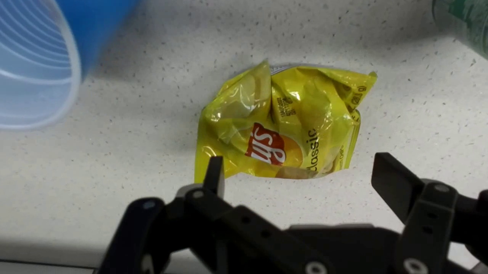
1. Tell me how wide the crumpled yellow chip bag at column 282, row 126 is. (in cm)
9.5 cm
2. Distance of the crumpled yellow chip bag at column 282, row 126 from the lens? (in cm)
23.0 cm
